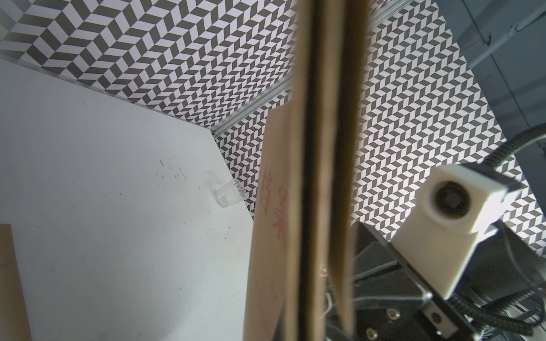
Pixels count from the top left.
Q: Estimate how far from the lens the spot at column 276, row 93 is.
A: Depth: 78.7cm.
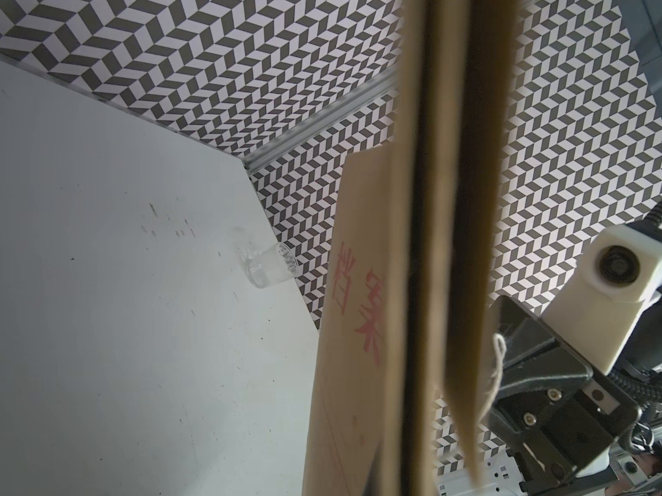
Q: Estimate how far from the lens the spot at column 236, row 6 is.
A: Depth: 45.7cm.
